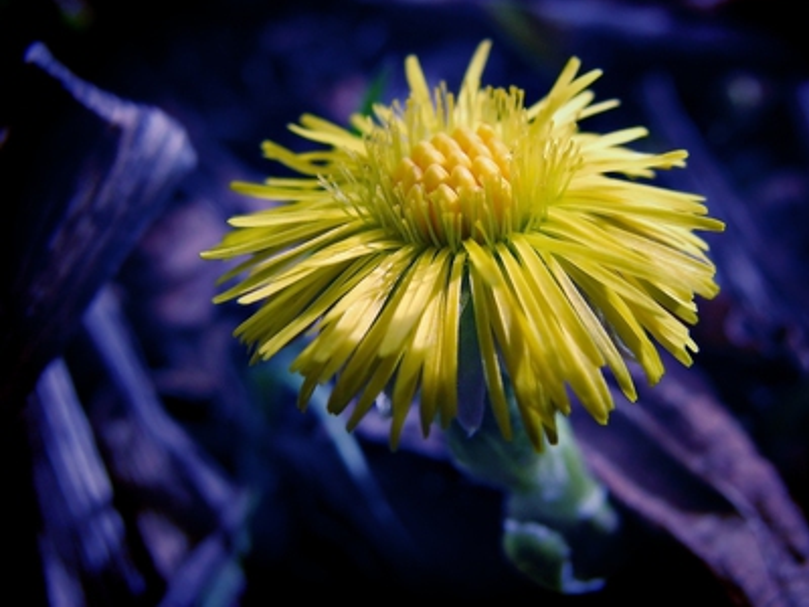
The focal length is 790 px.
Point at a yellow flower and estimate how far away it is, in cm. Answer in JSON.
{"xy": [470, 253], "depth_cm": 3.8}
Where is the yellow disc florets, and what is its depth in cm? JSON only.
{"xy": [456, 185], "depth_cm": 4.0}
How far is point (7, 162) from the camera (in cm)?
4.6
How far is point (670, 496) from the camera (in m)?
0.049
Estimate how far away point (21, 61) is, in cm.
4.6
